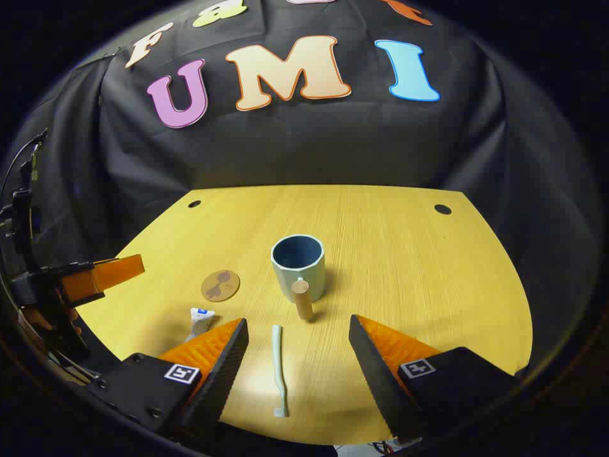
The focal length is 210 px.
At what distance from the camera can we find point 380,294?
0.290 meters

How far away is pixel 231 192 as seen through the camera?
649mm

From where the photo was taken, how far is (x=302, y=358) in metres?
0.217

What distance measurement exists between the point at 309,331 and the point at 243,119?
0.603 meters

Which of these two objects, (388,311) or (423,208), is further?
(423,208)

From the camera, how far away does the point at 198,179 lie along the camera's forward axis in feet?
2.130

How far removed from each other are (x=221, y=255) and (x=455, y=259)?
0.483m

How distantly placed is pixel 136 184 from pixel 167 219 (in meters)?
0.241

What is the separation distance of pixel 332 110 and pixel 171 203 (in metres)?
0.663

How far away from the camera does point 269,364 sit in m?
0.212

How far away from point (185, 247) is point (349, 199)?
443 millimetres

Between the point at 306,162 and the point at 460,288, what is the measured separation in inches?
20.72

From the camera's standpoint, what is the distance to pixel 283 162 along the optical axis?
0.579 m

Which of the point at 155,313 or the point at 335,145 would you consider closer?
the point at 155,313

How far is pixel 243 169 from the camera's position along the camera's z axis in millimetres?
611

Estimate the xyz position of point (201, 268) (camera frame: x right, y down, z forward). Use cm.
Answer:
(-21.1, 9.3, 37.1)

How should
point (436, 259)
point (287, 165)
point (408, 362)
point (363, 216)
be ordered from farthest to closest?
point (287, 165), point (363, 216), point (436, 259), point (408, 362)

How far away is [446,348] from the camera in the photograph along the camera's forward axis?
0.606 ft

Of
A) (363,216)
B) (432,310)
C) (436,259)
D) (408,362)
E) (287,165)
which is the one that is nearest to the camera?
(408,362)

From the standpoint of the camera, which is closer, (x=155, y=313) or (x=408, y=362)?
(x=408, y=362)

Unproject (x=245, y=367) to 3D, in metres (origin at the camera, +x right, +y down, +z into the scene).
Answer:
(-0.078, 0.215, 0.207)

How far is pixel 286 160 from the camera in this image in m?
0.573

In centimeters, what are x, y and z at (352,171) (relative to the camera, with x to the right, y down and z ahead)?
(14.2, -19.1, 56.6)
